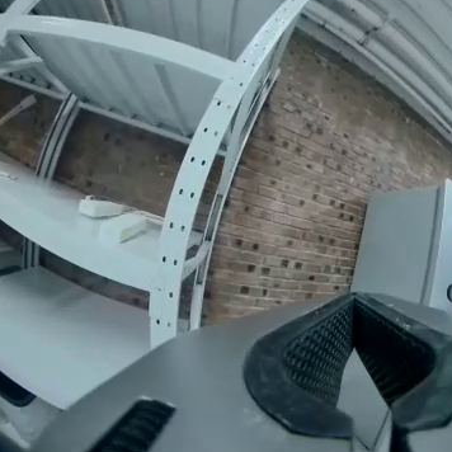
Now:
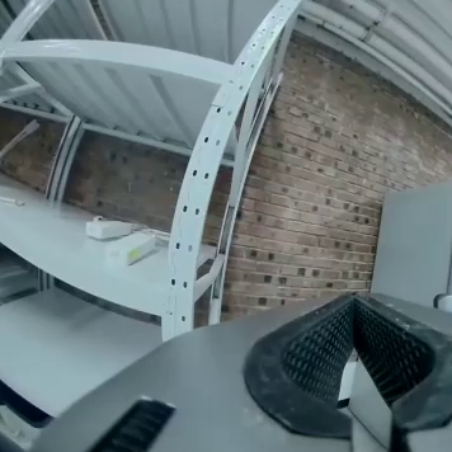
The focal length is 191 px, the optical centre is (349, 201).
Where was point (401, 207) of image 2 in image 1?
[385, 207]
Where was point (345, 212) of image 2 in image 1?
[331, 208]
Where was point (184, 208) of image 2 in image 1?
[180, 191]
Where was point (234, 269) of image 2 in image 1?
[218, 257]
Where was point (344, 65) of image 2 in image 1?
[341, 65]
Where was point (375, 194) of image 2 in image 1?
[361, 193]
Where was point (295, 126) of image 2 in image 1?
[287, 121]
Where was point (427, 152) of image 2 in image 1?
[414, 157]
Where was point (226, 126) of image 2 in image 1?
[225, 119]
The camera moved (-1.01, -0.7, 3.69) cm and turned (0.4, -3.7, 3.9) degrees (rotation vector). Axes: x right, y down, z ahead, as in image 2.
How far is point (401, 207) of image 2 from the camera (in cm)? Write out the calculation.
Same point in image 1: (385, 207)
Lens distortion: small
Without the rotation = (385, 207) rotated by (-0.4, 3.7, -3.9) degrees = (398, 206)
Shift in x = 398 - 401 = -3 px, too small to triangulate
Depth by eye ≈ 105.8 cm
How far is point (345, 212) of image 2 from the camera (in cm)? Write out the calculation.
Same point in image 1: (331, 208)
Lens distortion: small
Without the rotation = (331, 208) rotated by (-0.4, 3.7, -3.9) degrees = (344, 210)
Shift in y = 210 - 212 = -2 px, too small to triangulate
Depth by eye ≈ 116.7 cm
